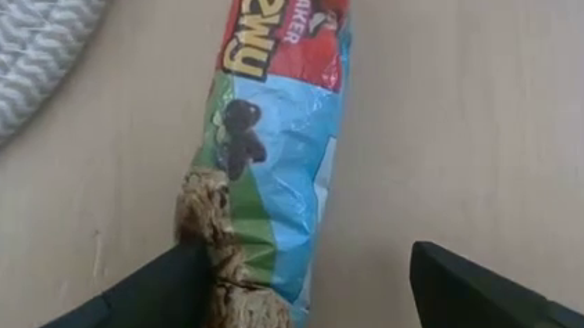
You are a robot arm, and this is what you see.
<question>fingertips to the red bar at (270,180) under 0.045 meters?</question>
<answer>Yep.</answer>
